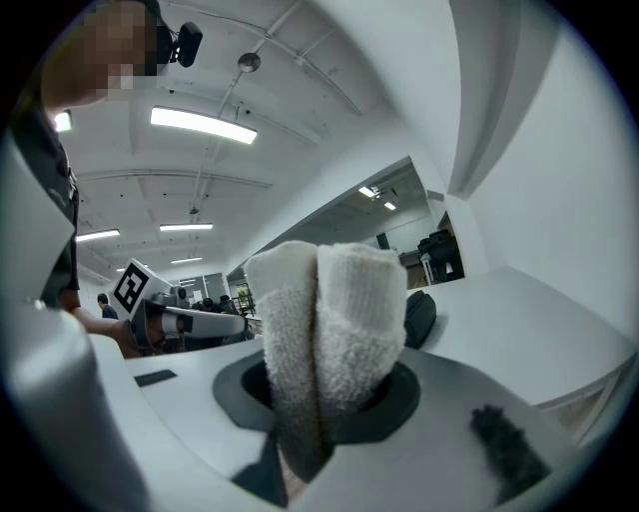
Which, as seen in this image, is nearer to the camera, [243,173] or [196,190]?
[196,190]

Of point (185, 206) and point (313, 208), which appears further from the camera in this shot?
point (185, 206)

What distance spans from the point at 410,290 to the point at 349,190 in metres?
1.713

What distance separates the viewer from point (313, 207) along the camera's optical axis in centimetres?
261.7

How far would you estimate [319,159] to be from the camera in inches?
94.63

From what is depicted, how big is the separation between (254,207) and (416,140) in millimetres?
4116

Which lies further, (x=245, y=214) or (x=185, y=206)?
(x=245, y=214)

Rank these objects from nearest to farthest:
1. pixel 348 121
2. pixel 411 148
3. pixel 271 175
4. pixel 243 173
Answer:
pixel 411 148 → pixel 348 121 → pixel 243 173 → pixel 271 175

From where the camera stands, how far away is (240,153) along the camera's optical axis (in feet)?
7.187

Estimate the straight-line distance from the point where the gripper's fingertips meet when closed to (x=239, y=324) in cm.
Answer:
12.6

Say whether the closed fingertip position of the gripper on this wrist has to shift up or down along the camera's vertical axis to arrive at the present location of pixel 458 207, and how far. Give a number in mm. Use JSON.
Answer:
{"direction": "up", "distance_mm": 578}

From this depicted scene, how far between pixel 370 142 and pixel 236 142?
2137 millimetres

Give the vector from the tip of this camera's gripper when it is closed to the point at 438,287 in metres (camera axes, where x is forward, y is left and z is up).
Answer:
(0.746, -0.793, -0.145)

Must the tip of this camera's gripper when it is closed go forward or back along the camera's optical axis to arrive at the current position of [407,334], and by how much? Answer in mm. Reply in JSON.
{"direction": "forward", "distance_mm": 285}

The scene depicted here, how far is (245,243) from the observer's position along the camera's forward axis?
4.760 m

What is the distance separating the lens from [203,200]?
3.226 meters

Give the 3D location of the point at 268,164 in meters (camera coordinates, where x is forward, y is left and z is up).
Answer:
(2.746, 1.121, 1.952)

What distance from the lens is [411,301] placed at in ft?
1.564

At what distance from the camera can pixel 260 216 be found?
12.788 feet

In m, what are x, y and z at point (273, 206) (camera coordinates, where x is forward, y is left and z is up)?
(3.449, 1.184, 1.251)

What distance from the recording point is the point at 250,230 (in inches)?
173.00

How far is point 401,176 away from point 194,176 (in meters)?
4.665

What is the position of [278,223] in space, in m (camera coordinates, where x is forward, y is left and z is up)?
(3.363, 1.015, 0.801)

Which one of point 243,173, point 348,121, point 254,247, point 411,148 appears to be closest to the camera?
point 411,148

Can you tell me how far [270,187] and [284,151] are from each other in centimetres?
109.3

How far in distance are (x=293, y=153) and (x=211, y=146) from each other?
1.529 metres

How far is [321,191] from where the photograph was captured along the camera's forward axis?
8.029 ft
